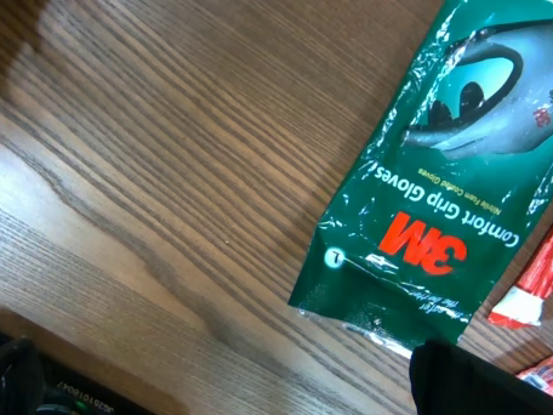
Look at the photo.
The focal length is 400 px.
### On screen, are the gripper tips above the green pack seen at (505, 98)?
No.

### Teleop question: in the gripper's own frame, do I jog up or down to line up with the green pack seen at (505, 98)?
It's up in the gripper's frame.

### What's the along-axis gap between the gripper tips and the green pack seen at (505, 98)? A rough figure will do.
0.17 metres forward.

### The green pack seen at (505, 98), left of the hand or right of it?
Hmm, right.

